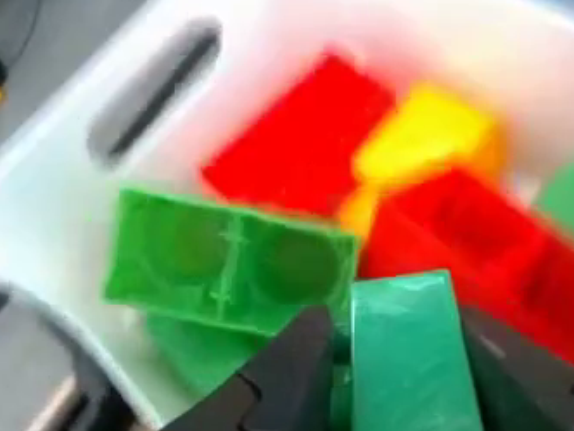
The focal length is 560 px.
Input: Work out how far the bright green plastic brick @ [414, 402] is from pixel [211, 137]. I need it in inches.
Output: 5 inches.
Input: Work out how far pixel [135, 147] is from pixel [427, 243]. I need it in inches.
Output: 4 inches.
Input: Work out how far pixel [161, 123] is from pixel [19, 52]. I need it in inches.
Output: 103 inches.
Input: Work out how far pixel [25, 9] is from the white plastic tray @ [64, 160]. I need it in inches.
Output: 114 inches.
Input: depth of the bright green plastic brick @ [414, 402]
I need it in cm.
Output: 8 centimetres.
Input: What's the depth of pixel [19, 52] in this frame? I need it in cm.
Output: 249 centimetres.
